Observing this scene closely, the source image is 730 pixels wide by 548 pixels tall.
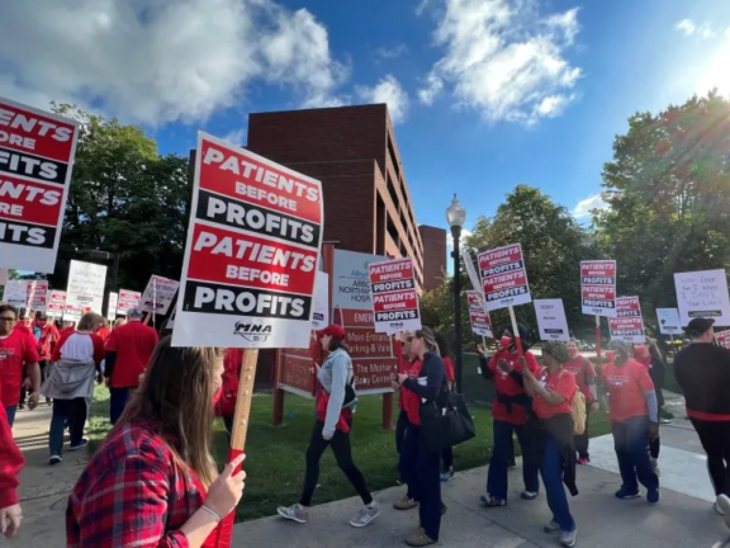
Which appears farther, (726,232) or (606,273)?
(726,232)

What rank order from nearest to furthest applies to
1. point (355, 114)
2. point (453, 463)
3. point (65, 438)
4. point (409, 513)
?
point (409, 513) < point (453, 463) < point (65, 438) < point (355, 114)

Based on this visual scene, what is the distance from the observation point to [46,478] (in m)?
6.08

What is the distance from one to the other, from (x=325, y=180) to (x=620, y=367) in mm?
21155

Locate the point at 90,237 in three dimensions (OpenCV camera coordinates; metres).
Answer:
(-15.71, -2.08, 27.00)

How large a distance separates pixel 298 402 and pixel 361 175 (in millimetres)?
14840

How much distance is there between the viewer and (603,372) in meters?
5.88

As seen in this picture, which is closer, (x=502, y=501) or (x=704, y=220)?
(x=502, y=501)

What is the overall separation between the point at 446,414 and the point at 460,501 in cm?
167

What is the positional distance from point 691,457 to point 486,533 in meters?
4.98

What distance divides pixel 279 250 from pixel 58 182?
141 cm

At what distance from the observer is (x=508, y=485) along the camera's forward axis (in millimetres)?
5893

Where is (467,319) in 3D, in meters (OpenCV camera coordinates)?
(5.07, 2.22, 22.13)

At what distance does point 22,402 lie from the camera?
10.9 meters

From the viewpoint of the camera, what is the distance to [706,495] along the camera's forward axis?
5.43 m

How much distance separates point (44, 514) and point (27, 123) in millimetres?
4335

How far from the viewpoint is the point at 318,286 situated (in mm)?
7785

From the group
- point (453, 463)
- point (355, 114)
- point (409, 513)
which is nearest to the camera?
point (409, 513)

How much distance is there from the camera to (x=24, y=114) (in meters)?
2.69

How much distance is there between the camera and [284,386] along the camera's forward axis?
984cm

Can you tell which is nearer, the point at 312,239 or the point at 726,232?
the point at 312,239

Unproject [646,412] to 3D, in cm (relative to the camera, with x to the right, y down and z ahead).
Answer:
(342, 168, 530)

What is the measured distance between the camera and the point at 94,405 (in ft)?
38.8
